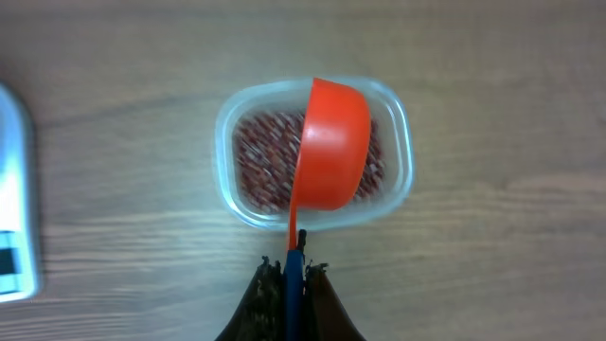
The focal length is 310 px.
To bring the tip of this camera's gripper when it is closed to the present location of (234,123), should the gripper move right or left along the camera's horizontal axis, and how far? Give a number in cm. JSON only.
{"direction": "left", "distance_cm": 5.3}

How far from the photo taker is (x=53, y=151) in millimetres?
296

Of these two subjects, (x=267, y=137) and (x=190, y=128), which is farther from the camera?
(x=190, y=128)

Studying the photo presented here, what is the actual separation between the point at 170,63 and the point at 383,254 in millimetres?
297

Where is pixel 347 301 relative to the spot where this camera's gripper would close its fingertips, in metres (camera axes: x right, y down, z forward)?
(0.049, 0.101, 0.219)

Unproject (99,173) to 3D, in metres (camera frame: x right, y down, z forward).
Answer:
(-0.197, 0.004, 0.299)

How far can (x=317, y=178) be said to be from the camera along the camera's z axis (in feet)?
0.436

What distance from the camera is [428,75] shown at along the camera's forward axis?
34.5cm

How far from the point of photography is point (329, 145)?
13.0 centimetres

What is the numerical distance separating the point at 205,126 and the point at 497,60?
13.40 inches

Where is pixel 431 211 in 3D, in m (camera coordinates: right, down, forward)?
(0.141, 0.046, 0.331)

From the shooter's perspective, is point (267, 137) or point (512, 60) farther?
point (512, 60)

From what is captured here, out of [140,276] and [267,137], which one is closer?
[267,137]

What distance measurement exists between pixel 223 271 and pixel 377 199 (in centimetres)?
16.5

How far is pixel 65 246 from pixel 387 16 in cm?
41.1

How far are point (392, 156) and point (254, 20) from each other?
206mm

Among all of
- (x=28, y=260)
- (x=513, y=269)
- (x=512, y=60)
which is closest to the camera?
(x=28, y=260)

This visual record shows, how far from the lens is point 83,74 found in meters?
0.306

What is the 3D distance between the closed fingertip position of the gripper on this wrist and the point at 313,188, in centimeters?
4.8

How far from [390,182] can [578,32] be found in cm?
32.4

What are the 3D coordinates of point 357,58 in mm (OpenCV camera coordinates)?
(63, -123, 338)

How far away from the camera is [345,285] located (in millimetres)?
315

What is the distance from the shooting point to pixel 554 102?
0.359m

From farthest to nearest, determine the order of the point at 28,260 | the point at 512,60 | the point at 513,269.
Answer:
the point at 512,60 > the point at 513,269 > the point at 28,260

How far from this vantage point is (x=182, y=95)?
1.032 ft

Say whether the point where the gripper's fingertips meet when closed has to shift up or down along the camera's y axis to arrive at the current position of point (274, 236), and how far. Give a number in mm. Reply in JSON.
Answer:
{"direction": "down", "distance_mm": 33}

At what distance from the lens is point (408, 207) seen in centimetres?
32.9
